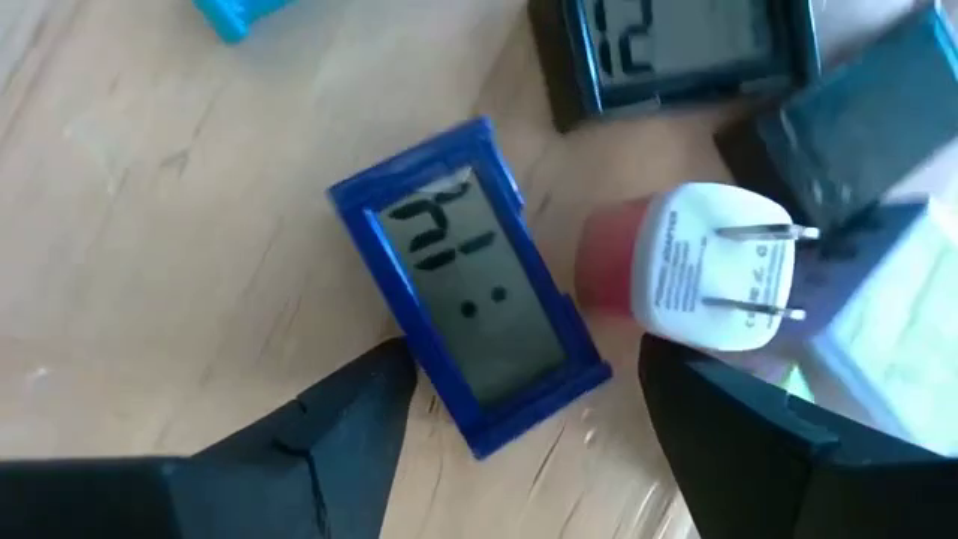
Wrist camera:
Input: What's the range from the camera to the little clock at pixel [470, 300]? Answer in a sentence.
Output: By my estimate, the little clock at pixel [470, 300] is 0.094 m from the camera.
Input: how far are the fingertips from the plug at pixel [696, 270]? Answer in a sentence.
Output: From the fingertips, the distance to the plug at pixel [696, 270] comes to 0.041 m.
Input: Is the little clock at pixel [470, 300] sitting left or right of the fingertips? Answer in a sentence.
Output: Relative to the end effector, the little clock at pixel [470, 300] falls on the left.
